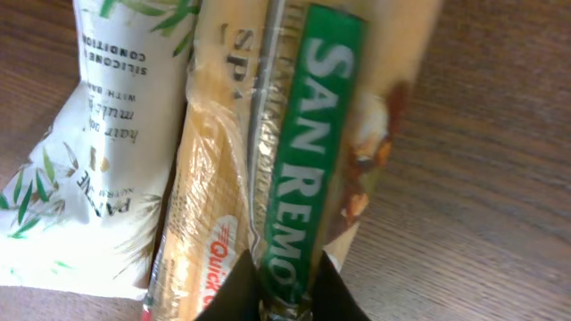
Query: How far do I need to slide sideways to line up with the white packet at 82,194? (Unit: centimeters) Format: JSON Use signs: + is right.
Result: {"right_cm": -6.9}
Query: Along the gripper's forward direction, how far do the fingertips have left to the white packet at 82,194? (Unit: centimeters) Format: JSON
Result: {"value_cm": 1.2}
